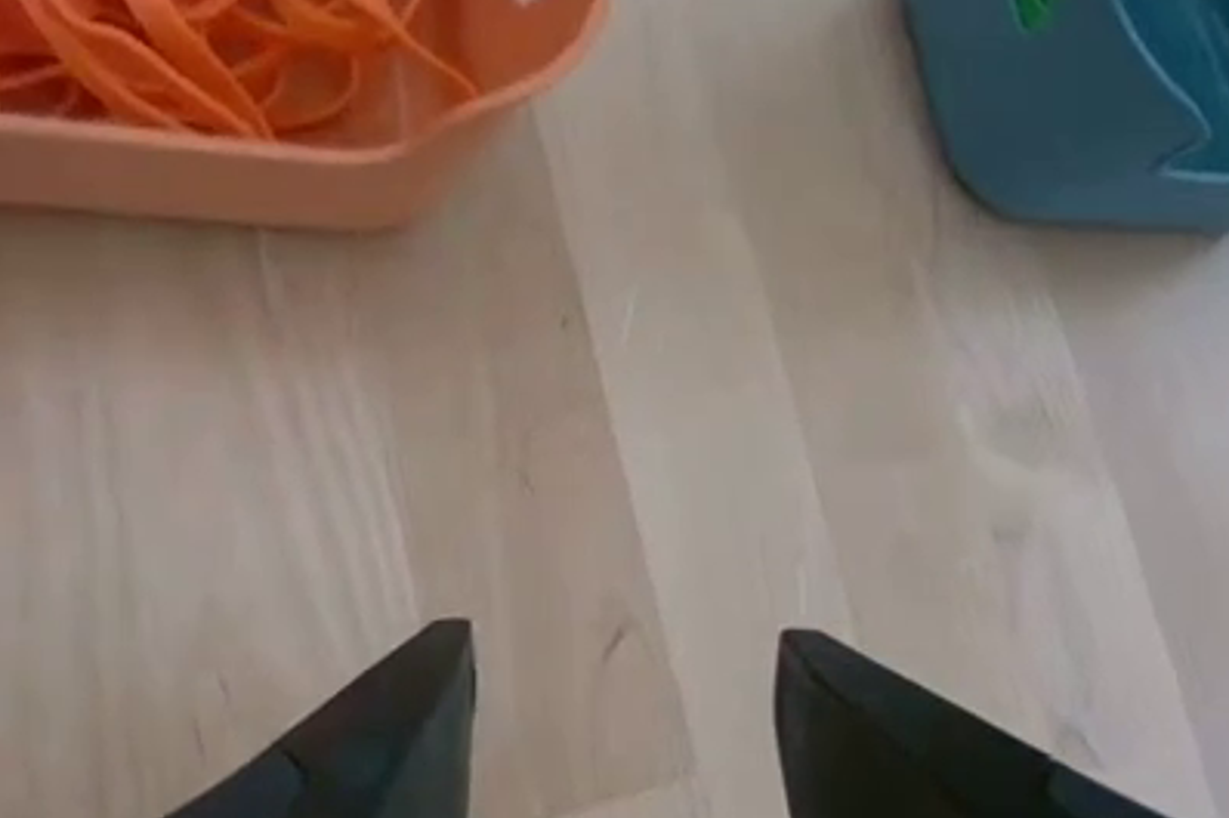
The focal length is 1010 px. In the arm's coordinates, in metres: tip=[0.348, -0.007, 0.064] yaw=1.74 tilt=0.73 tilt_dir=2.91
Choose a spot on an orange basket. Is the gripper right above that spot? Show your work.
Orange basket: at (165, 152)
Where the gripper would land: (459, 715)
Error right in the picture ≈ -0.057 m
Error up in the picture ≈ 0.074 m
Picture right, in the arm's axes = (cos(yaw), sin(yaw)) = (cos(1.74), sin(1.74)) = (-0.168, 0.986)
Picture up, in the arm's axes = (-sin(yaw), cos(yaw)) = (-0.986, -0.168)
Move = error right × picture right + error up × picture up = -0.057 × (-0.168, 0.986) + 0.074 × (-0.986, -0.168) = (-0.063, -0.069) m
Target = tip + move = (0.348, -0.007) + (-0.063, -0.069) = (0.285, -0.076) m
Length of the move = √((-0.063)² + (-0.069)²) = 0.093 m
Lined up (within 0.02 m)? 0.093 ≥ 0.02, so no
